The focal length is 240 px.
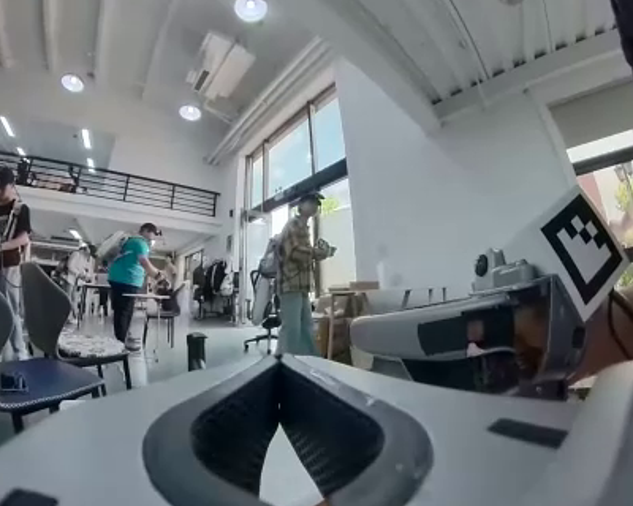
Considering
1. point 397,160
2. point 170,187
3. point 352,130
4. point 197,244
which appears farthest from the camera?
point 197,244

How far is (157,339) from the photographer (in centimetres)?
250.7

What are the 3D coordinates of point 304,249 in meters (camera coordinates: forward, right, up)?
(1.951, -0.094, 0.032)

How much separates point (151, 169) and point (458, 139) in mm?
6503

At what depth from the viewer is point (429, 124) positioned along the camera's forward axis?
222.4 centimetres

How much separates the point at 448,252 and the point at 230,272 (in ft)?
14.004

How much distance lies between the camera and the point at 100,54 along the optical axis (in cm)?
292.9

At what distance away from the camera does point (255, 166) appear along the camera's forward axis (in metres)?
5.714

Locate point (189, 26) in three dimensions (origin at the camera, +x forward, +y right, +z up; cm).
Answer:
(307.8, -229.1, 446.9)

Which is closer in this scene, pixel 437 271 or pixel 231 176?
pixel 437 271

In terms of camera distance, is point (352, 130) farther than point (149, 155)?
No

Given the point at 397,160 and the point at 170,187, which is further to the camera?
the point at 170,187

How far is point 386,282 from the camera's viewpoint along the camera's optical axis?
270.8 centimetres

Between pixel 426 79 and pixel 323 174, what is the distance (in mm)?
2150

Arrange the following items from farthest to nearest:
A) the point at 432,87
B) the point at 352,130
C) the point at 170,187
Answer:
the point at 170,187, the point at 352,130, the point at 432,87

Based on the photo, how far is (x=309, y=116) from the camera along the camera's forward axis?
4.253 metres

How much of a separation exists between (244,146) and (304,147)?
2026 millimetres

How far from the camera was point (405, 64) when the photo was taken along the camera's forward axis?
1.740 meters

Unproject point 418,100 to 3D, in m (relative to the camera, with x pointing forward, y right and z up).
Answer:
(1.891, 0.963, 1.343)

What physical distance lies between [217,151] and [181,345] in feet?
17.084

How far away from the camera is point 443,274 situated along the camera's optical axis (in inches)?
90.31

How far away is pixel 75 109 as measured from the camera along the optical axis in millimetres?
3490

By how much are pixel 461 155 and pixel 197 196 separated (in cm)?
611.3
